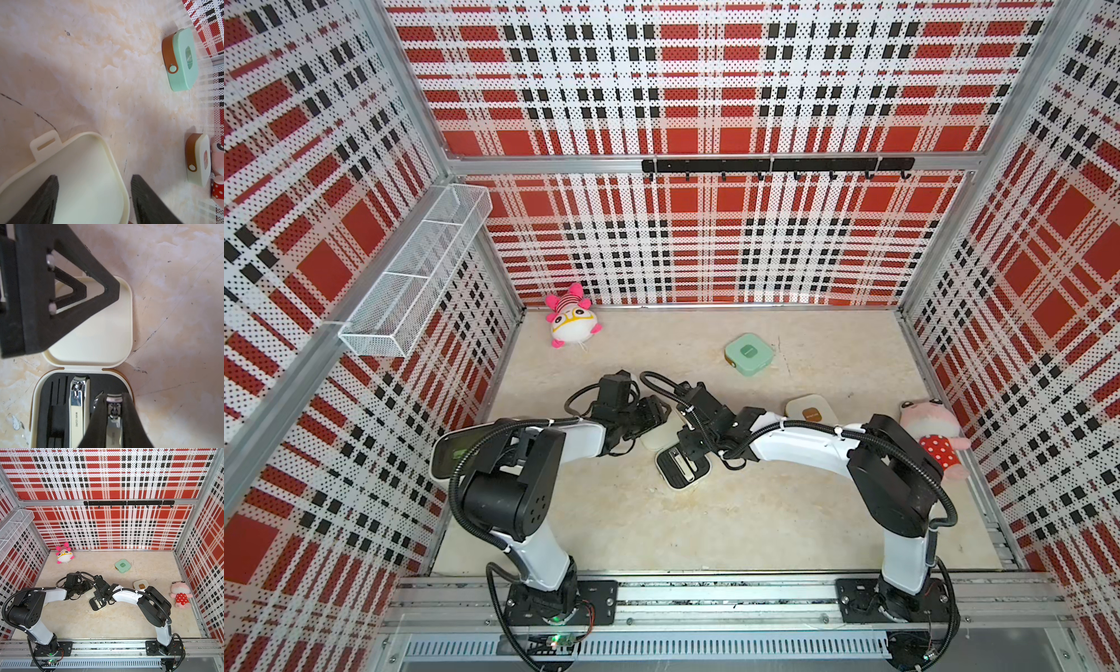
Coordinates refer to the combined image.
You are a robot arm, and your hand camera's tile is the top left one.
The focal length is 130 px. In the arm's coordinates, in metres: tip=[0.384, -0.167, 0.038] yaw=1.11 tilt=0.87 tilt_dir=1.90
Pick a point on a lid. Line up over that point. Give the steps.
Lid: pixel (83, 174)
Spot straight below the gripper: (77, 173)
Gap right in the image ≈ 0.006 m
Gap up in the image ≈ -0.003 m
Image right, in the arm's axes = (cos(yaw), sin(yaw)) = (cos(1.11), sin(1.11)) = (0.445, 0.896)
Image up, in the arm's axes = (-sin(yaw), cos(yaw)) = (-0.896, 0.445)
Move = gap right × image right + gap up × image up = 0.006 × (0.445, 0.896) + (-0.003) × (-0.896, 0.445) = (0.005, 0.004) m
Goal = tip + move = (0.384, -0.167) + (0.005, 0.004) = (0.389, -0.163) m
Distance to move = √(0.005² + 0.004²) = 0.006 m
Already lined up (within 0.02 m)? 0.006 < 0.02, so yes
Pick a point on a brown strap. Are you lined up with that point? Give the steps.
Brown strap: pixel (168, 50)
Spot straight below the gripper: (77, 173)
Gap right in the image ≈ 0.180 m
Gap up in the image ≈ 0.166 m
Image right, in the arm's axes = (cos(yaw), sin(yaw)) = (cos(1.11), sin(1.11)) = (0.445, 0.896)
Image up, in the arm's axes = (-sin(yaw), cos(yaw)) = (-0.896, 0.445)
Move = gap right × image right + gap up × image up = 0.180 × (0.445, 0.896) + 0.166 × (-0.896, 0.445) = (-0.069, 0.235) m
Goal = tip + move = (0.384, -0.167) + (-0.069, 0.235) = (0.315, 0.068) m
Distance to move = √((-0.069)² + 0.235²) = 0.245 m
Lined up (within 0.02 m)? 0.245 ≥ 0.02, so no
